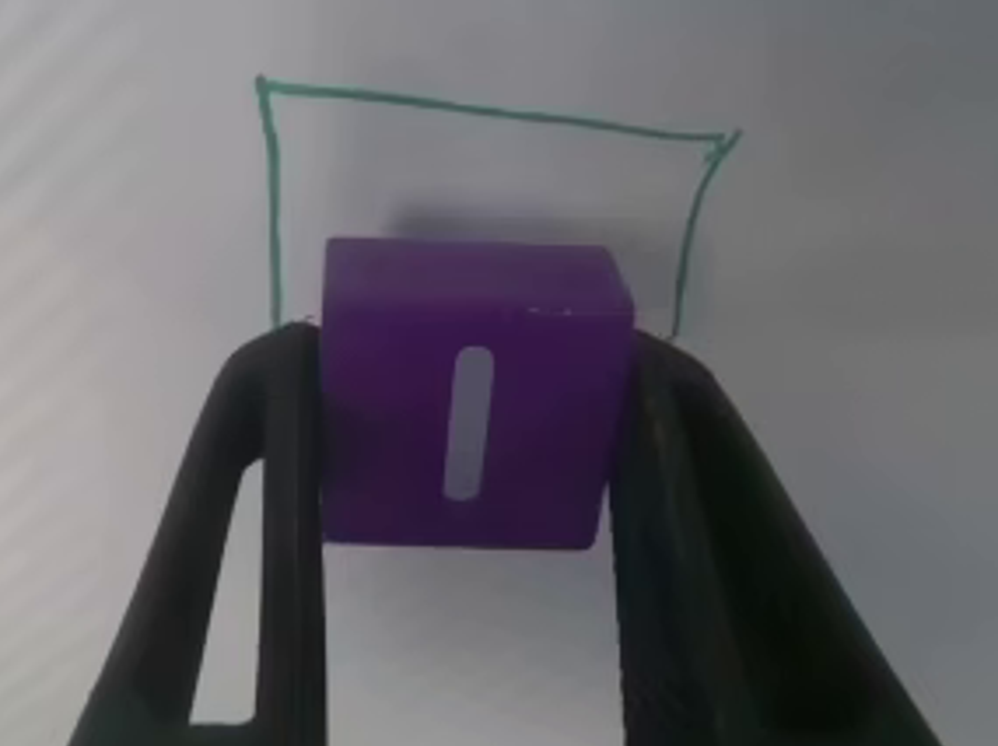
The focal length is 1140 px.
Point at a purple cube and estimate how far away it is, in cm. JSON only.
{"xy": [474, 330], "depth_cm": 11.1}
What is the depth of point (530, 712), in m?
0.18
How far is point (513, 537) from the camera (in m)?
0.12
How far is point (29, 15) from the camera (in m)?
0.12
